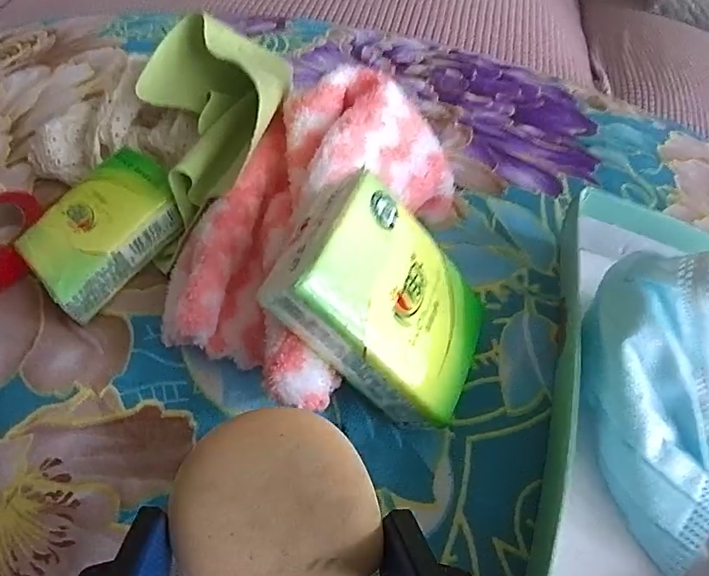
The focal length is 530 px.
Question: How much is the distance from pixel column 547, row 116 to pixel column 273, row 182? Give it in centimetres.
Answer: 19.2

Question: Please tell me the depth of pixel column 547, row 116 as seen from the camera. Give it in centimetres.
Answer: 28.6

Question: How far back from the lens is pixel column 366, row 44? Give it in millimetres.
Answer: 336

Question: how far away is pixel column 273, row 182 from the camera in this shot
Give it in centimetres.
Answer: 17.6

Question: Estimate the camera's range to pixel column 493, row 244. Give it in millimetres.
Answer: 212

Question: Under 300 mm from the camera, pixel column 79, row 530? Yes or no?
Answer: yes

